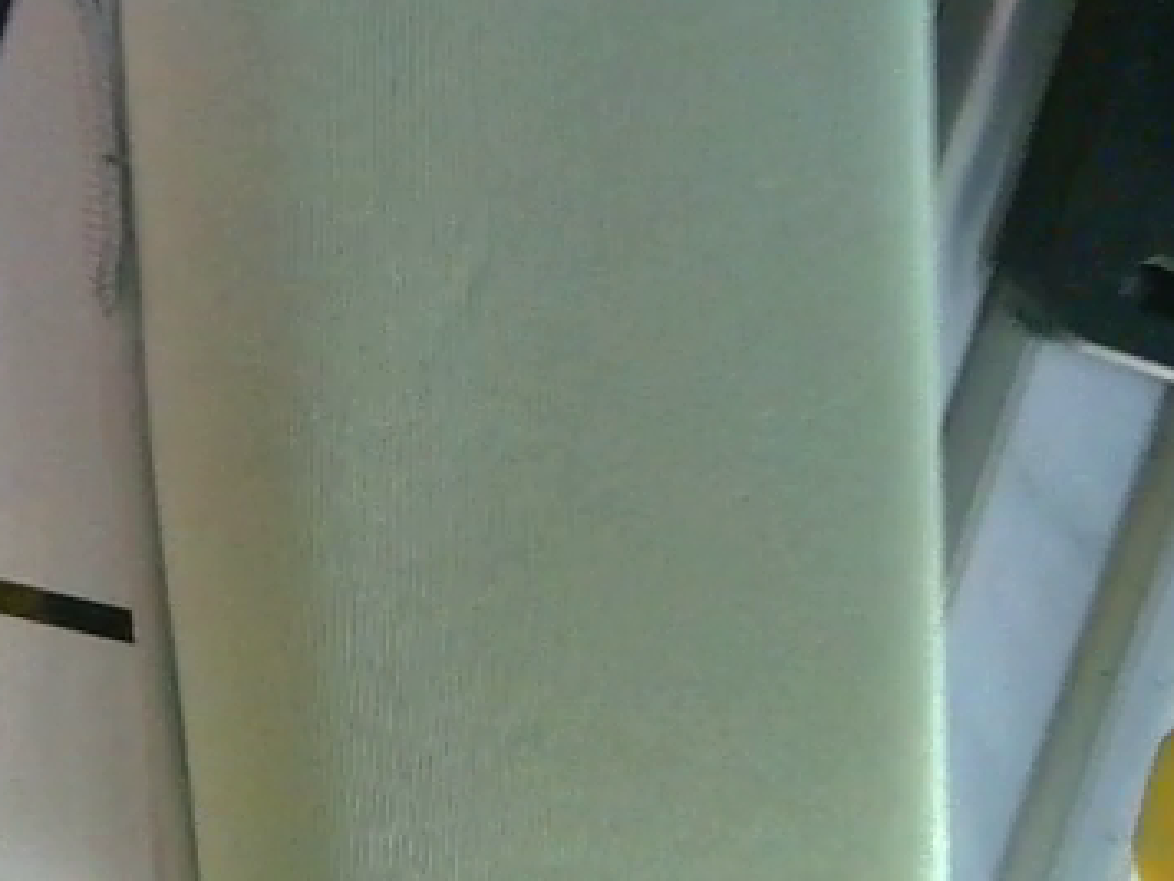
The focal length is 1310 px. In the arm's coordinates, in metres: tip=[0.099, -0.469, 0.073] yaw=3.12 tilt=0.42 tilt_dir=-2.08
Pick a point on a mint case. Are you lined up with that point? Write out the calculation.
Mint case: at (519, 341)
Where the gripper would land: (462, 717)
Error right in the picture ≈ 0.004 m
Error up in the picture ≈ 0.030 m
Picture right, in the arm's axes = (cos(yaw), sin(yaw)) = (cos(3.12), sin(3.12)) = (-1.000, 0.022)
Picture up, in the arm's axes = (-sin(yaw), cos(yaw)) = (-0.022, -1.000)
Move = error right × picture right + error up × picture up = 0.004 × (-1.000, 0.022) + 0.030 × (-0.022, -1.000) = (-0.005, -0.030) m
New position = tip + move = (0.099, -0.469) + (-0.005, -0.030) = (0.094, -0.499) m
Distance to move = √((-0.005)² + (-0.030)²) = 0.030 m
Lined up (within 0.02 m)? 0.030 ≥ 0.02, so no
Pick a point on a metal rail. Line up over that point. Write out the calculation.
Metal rail: at (1096, 572)
Where the gripper would land: (462, 717)
Error right in the picture ≈ 0.094 m
Error up in the picture ≈ -0.007 m, after correcting for the viewing angle (in raw pixels, the point is above the landing spot)
Picture right, in the arm's axes = (cos(yaw), sin(yaw)) = (cos(3.12), sin(3.12)) = (-1.000, 0.022)
Picture up, in the arm's axes = (-sin(yaw), cos(yaw)) = (-0.022, -1.000)
Move = error right × picture right + error up × picture up = 0.094 × (-1.000, 0.022) + (-0.007) × (-0.022, -1.000) = (-0.094, 0.009) m
New position = tip + move = (0.099, -0.469) + (-0.094, 0.009) = (0.005, -0.460) m
Distance to move = √((-0.094)² + 0.009²) = 0.094 m
Lined up before moving (within 0.02 m)? 0.094 ≥ 0.02, so no
